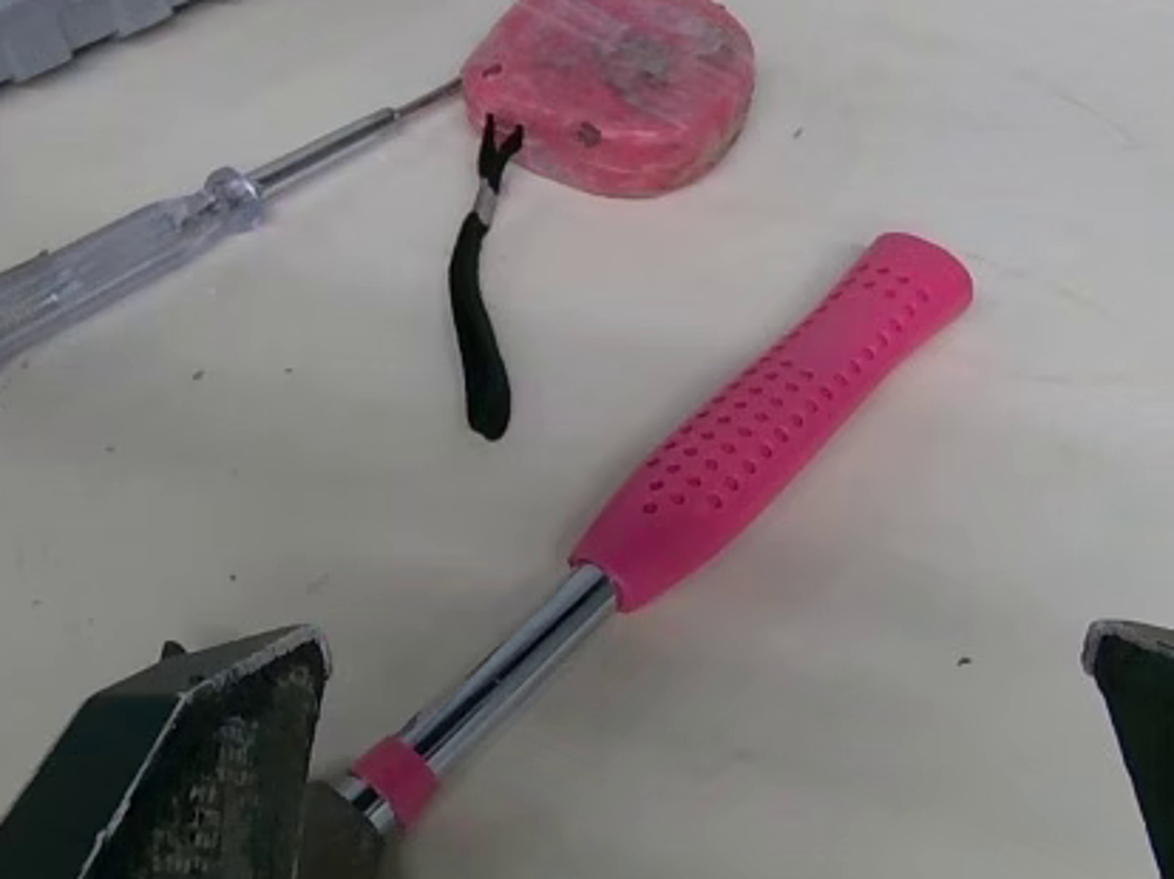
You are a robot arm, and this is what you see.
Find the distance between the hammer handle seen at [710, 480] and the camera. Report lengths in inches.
7.5 in

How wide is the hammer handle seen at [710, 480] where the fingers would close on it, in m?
0.020 m

